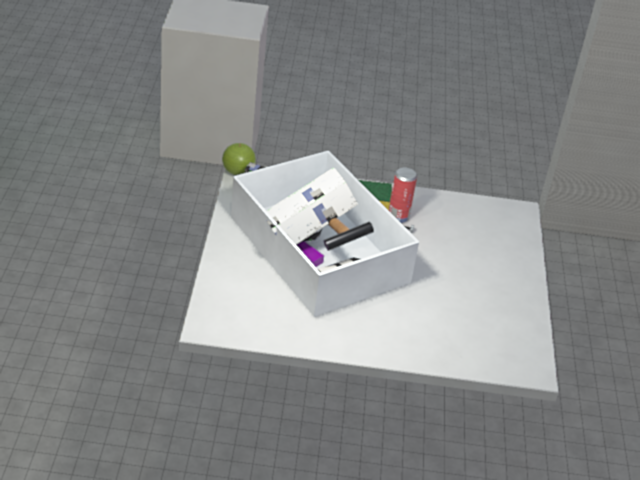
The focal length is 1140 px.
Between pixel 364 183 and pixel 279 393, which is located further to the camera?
pixel 279 393

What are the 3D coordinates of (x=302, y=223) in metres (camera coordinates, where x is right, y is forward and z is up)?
(-0.039, 2.519, 0.037)

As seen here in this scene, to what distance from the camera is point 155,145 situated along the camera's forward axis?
4.13 m

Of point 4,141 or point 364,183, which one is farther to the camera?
point 4,141

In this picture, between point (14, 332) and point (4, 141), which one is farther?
point (4, 141)

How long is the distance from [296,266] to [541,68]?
270.4 centimetres

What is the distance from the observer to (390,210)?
107.66 inches

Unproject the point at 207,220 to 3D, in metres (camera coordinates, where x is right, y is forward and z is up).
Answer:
(-0.379, 3.827, 0.066)

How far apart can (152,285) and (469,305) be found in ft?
4.35

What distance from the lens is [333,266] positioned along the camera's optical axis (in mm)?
2500

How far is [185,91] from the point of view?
3.90 m

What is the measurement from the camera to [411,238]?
99.14 inches

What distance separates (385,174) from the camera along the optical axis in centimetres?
413.6

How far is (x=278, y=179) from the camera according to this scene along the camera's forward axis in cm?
270.1

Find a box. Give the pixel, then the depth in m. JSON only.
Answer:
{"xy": [312, 206], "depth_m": 2.506}

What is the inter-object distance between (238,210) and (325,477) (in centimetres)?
82.7

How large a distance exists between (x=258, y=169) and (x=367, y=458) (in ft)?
2.93

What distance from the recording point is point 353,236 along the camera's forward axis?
246.1 centimetres

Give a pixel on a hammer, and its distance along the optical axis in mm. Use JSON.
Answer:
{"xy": [346, 233], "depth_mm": 2460}
